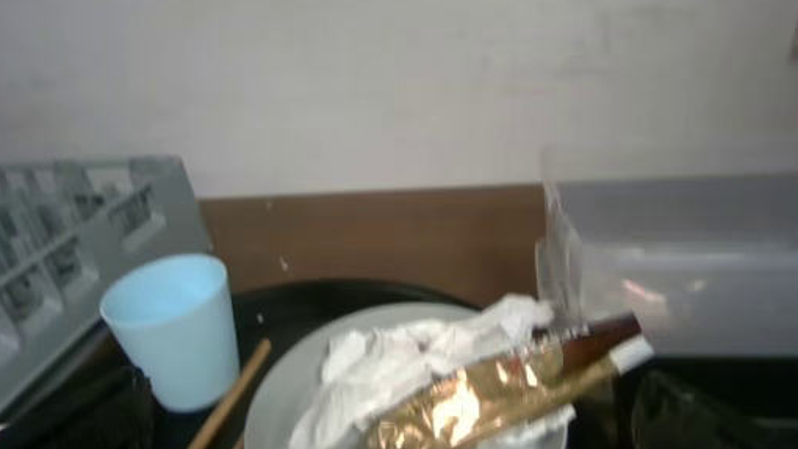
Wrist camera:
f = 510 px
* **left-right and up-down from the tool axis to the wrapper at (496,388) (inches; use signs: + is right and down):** +2.2, +5.2
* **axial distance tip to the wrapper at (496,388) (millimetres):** 137
